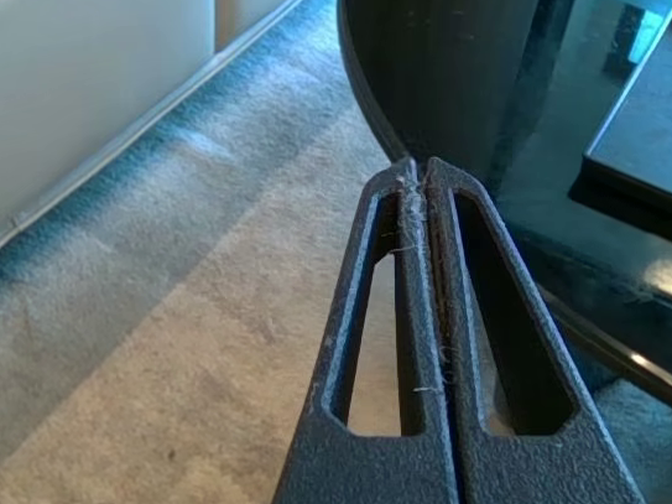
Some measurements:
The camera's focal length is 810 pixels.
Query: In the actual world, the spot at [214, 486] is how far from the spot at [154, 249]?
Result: Just about 35.0 cm.
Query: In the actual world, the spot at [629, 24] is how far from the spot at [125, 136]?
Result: Just about 62.4 cm.
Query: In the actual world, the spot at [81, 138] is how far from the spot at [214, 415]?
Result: Just about 35.2 cm.
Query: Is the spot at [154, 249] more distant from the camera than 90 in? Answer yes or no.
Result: no
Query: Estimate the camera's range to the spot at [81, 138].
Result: Roughly 93.8 cm.
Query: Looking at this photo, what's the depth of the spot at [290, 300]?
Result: Somewhere near 102.8 cm.
